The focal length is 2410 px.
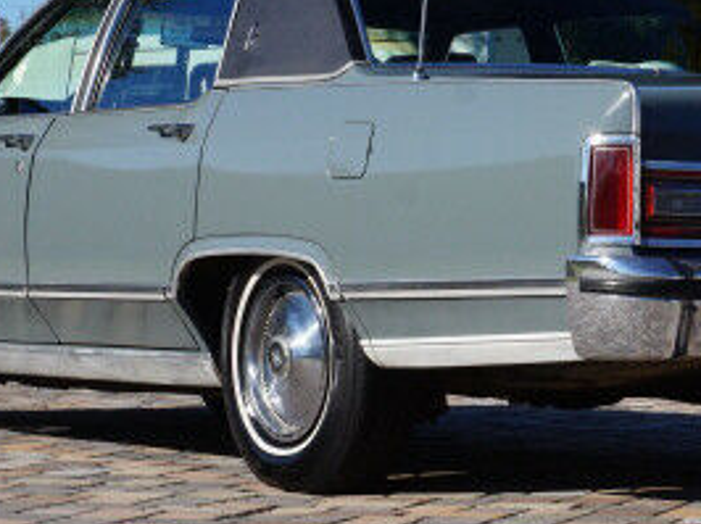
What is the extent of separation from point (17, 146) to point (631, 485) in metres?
2.49

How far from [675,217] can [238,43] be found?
1953 millimetres

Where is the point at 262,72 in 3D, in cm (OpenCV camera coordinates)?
(-28, -60, 759)

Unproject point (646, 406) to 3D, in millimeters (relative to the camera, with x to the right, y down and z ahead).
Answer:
(1427, 699, 11568)

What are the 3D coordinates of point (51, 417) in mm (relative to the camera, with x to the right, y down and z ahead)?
(-1329, 690, 10854)

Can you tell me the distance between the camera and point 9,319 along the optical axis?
8.64m

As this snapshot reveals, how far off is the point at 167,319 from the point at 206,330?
148 millimetres

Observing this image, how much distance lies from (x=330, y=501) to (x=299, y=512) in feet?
0.83

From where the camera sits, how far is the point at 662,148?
20.6ft

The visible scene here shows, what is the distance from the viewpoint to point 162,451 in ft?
29.9

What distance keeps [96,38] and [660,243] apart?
293 centimetres

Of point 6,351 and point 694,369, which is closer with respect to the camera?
point 694,369

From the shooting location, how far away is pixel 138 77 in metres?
8.31

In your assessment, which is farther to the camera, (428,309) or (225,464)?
(225,464)

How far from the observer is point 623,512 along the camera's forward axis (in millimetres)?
7108

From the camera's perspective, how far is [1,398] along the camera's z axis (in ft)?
39.1

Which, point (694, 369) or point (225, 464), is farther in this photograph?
point (225, 464)

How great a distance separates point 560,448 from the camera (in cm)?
924

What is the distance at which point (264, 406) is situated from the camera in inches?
297

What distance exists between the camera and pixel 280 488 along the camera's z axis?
7.59 metres

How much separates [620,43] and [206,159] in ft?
4.48
